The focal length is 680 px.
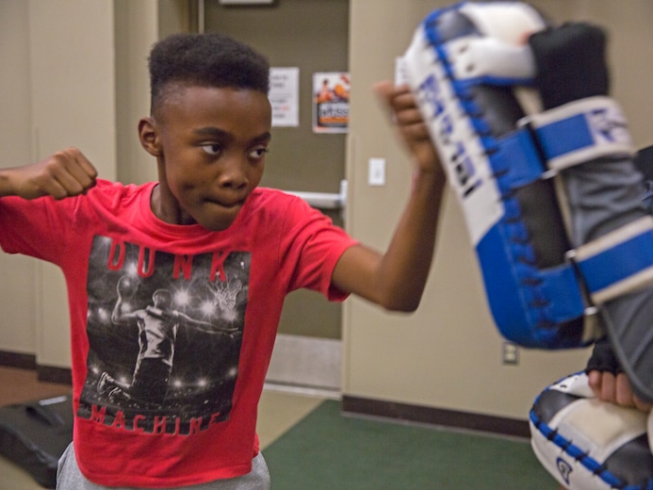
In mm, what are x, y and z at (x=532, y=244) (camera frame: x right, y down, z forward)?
(230, -1, 753)

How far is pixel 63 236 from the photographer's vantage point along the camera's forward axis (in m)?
1.25

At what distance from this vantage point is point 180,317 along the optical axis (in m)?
1.20

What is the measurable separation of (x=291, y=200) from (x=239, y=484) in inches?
20.7

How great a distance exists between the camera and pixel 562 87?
0.73 meters

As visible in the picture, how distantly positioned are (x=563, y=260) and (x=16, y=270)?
14.2 feet

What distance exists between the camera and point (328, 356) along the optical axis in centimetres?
402

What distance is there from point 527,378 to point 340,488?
109cm

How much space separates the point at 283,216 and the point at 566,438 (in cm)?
60

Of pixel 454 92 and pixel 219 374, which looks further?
pixel 219 374

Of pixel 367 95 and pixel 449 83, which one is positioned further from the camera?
pixel 367 95

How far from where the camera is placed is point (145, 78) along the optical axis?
153 inches

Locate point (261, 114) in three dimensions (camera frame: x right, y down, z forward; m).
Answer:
(-0.11, -0.21, 1.11)

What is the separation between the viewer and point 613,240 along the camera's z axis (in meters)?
0.73

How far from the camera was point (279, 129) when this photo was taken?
159 inches

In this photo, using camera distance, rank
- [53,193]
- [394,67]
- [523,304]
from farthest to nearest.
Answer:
[394,67], [53,193], [523,304]

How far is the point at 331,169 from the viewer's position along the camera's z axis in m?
3.96

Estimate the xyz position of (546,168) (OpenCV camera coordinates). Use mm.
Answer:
(242, -85, 746)

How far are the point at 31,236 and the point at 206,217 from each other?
1.23ft

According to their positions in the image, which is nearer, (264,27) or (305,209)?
(305,209)

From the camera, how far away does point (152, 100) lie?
1203 millimetres

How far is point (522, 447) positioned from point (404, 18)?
2153mm

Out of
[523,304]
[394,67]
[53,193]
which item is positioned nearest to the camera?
[523,304]
